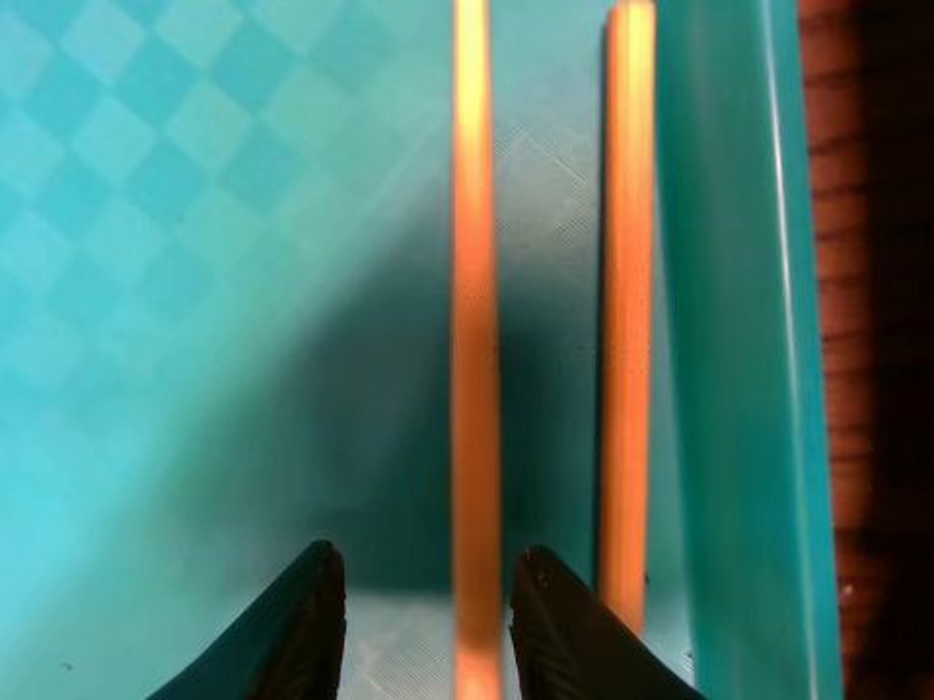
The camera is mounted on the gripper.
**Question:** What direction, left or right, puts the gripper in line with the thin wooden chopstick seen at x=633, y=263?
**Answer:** Right.

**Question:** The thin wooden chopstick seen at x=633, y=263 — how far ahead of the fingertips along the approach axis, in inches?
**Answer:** 0.8 in.

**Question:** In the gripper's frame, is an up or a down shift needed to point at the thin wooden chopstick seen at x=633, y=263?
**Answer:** Up.

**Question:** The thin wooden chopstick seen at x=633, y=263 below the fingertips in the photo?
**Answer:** No.

